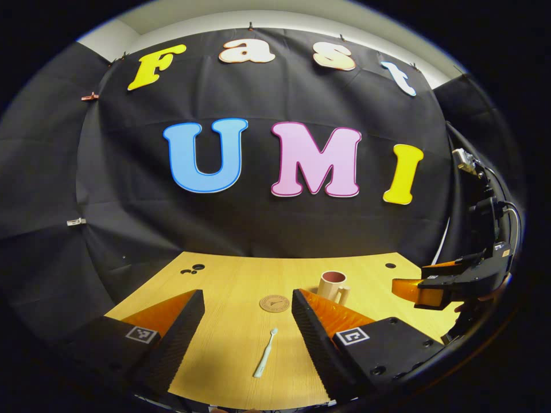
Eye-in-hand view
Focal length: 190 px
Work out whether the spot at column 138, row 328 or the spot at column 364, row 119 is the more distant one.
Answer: spot at column 364, row 119
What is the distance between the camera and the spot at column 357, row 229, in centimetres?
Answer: 75.9
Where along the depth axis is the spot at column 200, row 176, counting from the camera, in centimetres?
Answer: 63.2
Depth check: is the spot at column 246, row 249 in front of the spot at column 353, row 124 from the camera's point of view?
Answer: No
